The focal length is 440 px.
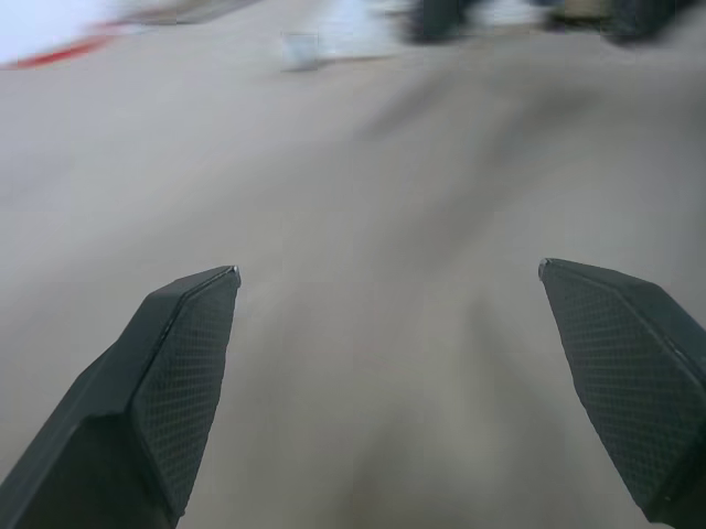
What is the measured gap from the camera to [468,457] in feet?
0.35

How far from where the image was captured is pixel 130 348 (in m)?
0.06

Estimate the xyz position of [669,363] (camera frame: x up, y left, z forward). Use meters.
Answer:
(-0.014, -0.045, 0.061)

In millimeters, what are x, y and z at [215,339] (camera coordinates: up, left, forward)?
(-15, 27, 85)

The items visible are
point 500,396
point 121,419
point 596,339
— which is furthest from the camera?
point 500,396

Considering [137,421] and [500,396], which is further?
[500,396]

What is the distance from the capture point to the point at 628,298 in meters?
0.07

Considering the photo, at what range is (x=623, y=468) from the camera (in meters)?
0.07

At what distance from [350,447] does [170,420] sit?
6.0 cm

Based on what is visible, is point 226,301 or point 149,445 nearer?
point 149,445

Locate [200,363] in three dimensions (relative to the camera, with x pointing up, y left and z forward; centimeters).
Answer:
(-1.7, 2.7, 7.7)

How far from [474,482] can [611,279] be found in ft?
0.18

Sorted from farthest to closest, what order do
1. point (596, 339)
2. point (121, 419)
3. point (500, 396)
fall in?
point (500, 396) → point (596, 339) → point (121, 419)

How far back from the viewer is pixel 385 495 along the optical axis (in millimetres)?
102

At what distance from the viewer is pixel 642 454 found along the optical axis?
0.220ft

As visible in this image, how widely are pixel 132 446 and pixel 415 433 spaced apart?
0.253 feet

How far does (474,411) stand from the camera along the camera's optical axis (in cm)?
11.6

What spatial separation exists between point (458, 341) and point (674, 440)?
7.8cm

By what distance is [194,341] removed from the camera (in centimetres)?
7.4

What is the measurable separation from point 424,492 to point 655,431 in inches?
2.18

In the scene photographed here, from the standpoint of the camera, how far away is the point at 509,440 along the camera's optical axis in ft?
0.34

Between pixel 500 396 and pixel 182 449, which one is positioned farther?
pixel 500 396
